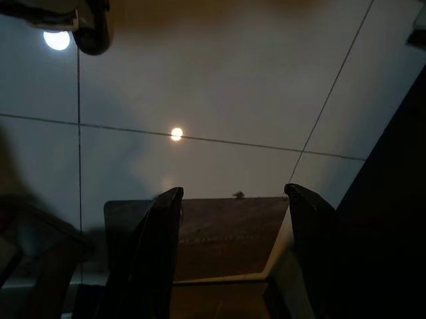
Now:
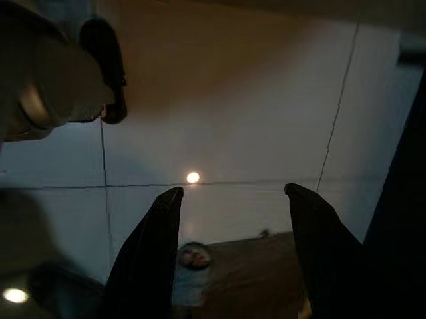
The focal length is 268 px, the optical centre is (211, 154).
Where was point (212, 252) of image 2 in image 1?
[184, 207]
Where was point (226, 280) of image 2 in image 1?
[194, 236]
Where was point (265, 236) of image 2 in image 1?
[239, 198]
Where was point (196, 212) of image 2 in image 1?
[172, 166]
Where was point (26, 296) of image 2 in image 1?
out of view
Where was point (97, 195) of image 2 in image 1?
[69, 132]
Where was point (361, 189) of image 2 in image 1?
[340, 167]
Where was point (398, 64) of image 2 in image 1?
[407, 42]
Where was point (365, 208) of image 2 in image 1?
[340, 186]
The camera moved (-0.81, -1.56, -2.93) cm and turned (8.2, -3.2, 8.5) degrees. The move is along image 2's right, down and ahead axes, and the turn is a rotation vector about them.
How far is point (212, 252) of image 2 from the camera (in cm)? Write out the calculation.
Match in image 1: (184, 207)
Lens distortion: small
With the camera's turn undone = (184, 207) rotated by (-8.2, 3.2, -8.5) degrees = (210, 250)
Shift in x = 210 - 212 = -2 px, too small to triangulate
Depth ≈ 78.3 cm
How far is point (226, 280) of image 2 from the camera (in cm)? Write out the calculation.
Match in image 1: (194, 236)
Lens distortion: small
With the camera's turn undone = (194, 236) rotated by (-8.2, 3.2, -8.5) degrees = (224, 281)
Shift in x = 224 - 226 = -2 px, too small to triangulate
Depth ≈ 83.7 cm
